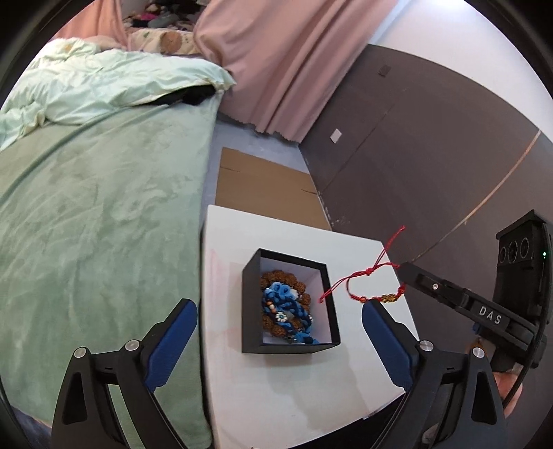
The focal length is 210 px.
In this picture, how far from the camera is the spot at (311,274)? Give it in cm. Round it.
31
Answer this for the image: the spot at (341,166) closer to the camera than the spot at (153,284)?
No
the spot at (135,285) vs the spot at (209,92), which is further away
spot at (209,92)
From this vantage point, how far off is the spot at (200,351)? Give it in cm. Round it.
22
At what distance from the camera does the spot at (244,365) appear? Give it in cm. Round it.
22
